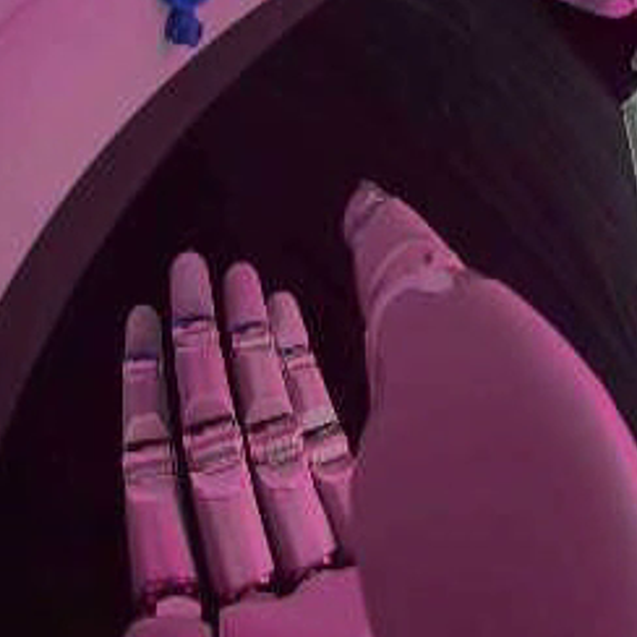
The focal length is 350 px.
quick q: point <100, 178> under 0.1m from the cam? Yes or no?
No.
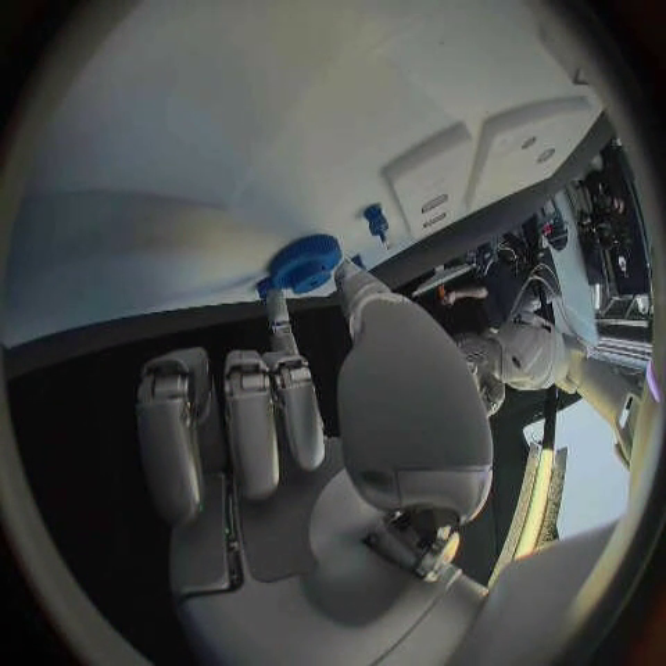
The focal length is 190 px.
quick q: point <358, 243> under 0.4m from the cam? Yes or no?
Yes.
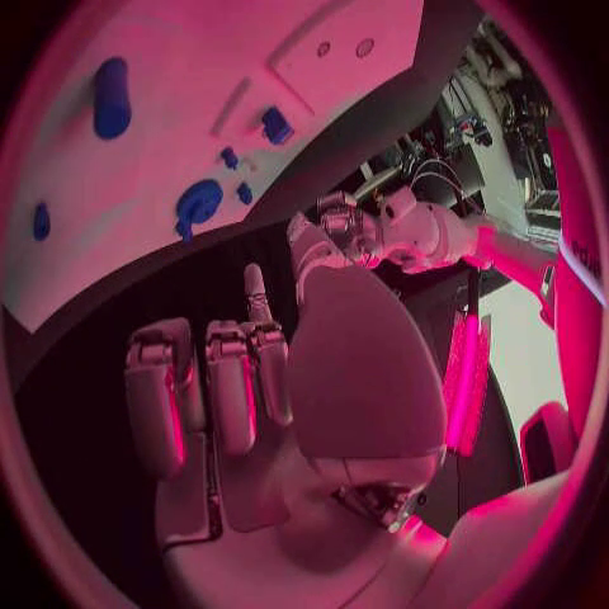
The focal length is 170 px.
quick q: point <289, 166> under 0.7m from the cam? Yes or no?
Yes.
